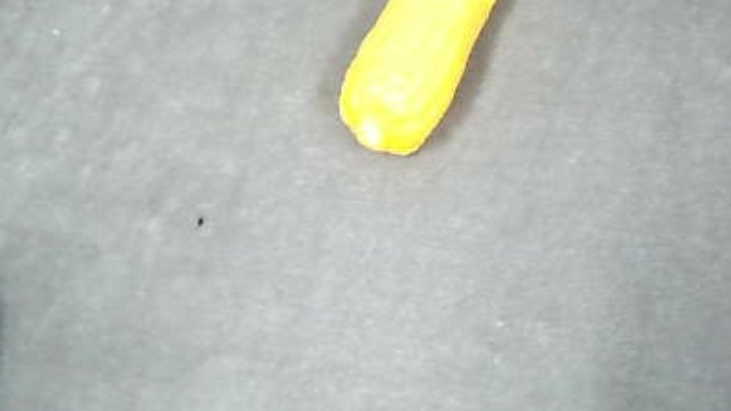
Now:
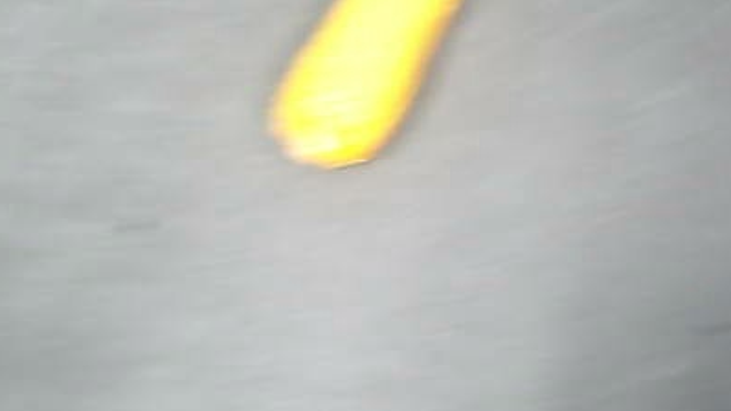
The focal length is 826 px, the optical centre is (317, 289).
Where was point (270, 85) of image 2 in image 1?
[323, 76]
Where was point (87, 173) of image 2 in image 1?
[147, 169]
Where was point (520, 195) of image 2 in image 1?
[578, 179]
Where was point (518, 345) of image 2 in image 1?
[582, 328]
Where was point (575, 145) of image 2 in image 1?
[632, 127]
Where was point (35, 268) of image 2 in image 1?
[102, 264]
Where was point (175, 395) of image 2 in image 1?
[244, 384]
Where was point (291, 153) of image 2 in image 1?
[346, 143]
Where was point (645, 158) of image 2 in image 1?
[703, 138]
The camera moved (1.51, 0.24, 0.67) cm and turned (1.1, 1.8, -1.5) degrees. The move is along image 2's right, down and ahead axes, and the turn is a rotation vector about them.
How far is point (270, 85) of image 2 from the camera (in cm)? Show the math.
Same point in image 1: (323, 76)
Lens distortion: small
With the camera's turn undone = (323, 76) rotated by (-1.1, -1.8, 1.5) degrees = (302, 93)
Parallax in x = 302 - 270 = 32 px
Pixels from centre = 302 - 317 = -15 px
Depth = (focal length × move right - pixels from centre × move ahead) / parallax = (826 × 1.51 - (-15) × 0.67) / 32 = (1247.26 - (-10.05)) / 32 = 1257.31 / 32 = 39.3 cm
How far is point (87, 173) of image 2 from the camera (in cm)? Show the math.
Same point in image 1: (147, 169)
Lens distortion: small
With the camera's turn undone = (147, 169) rotated by (-1.1, -1.8, 1.5) degrees = (123, 180)
Parallax in x = 123 - 87 = 36 px
Pixels from centre = 123 - 317 = -194 px
Depth = (focal length × move right - pixels from centre × move ahead) / parallax = (826 × 1.51 - (-194) × 0.67) / 36 = (1247.26 - (-129.98)) / 36 = 1377.24 / 36 = 38.3 cm
